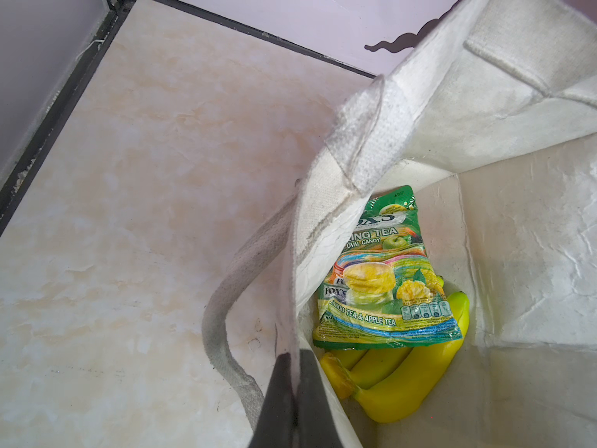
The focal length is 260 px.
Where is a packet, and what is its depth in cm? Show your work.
Position in the image: (384, 306)
Opposite edges: (317, 301), (429, 263)
Size in pixels = sqrt((429 - 317)^2 + (301 - 263)^2) = 118 px
Actual size ≈ 11.8 cm
Depth = focal length * actual size / size in pixels = 260 * 11.8 / 118 = 26.0 cm
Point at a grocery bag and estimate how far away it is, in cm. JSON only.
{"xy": [510, 120], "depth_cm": 17.2}
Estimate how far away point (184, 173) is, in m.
0.356
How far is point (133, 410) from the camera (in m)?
0.259
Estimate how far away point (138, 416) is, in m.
0.258
